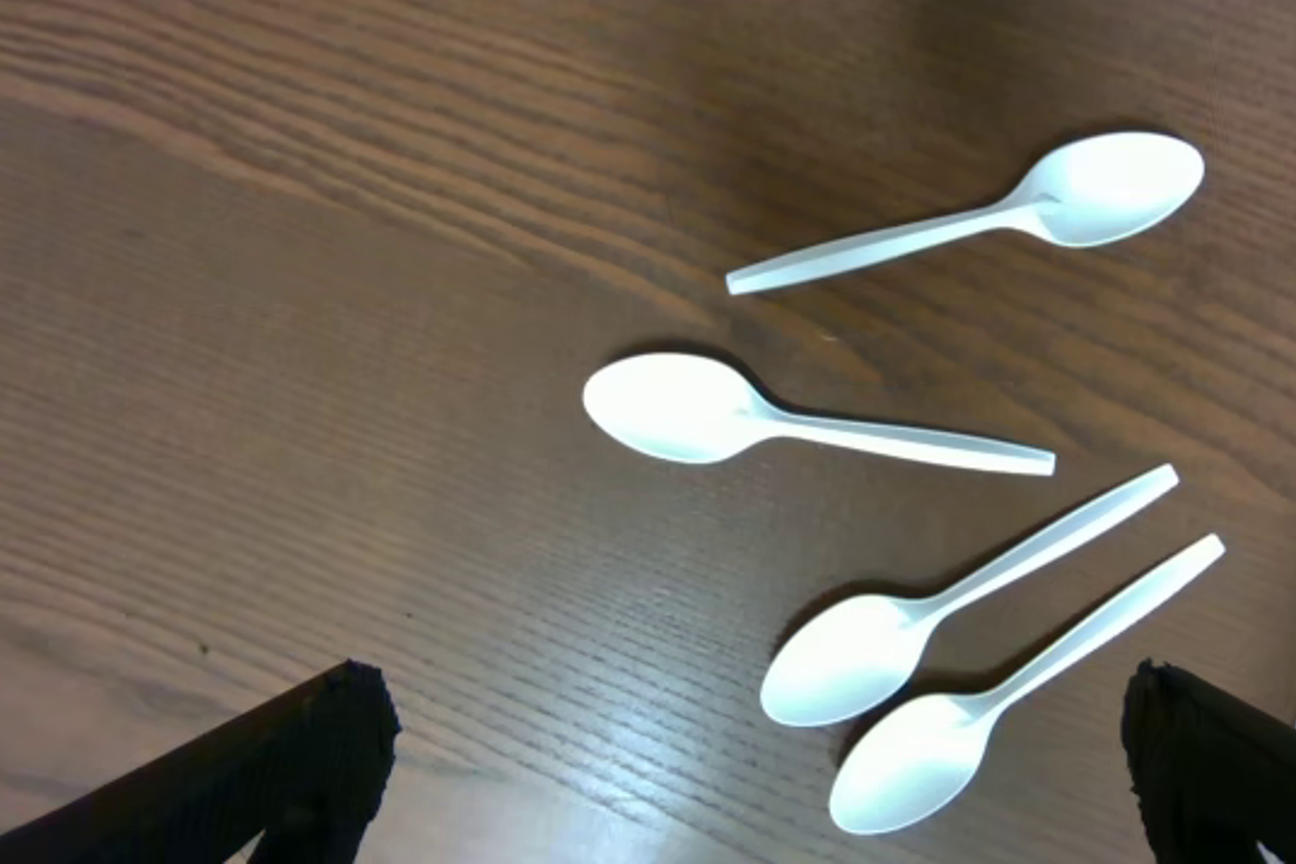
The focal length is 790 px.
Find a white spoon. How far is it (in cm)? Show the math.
Position in the image: (906, 771)
Endpoints: (835, 821), (1215, 535)
Span in the image = √((1215 - 835)² + (821 - 535)²) = 476 px
Physical span ≈ 17.1 cm
Distance = focal length × physical span / span in the image = 790 × 17.1 / 476 = 28.4 cm
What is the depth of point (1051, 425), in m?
0.284
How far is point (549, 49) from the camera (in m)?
0.290
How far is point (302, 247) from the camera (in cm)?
29.2
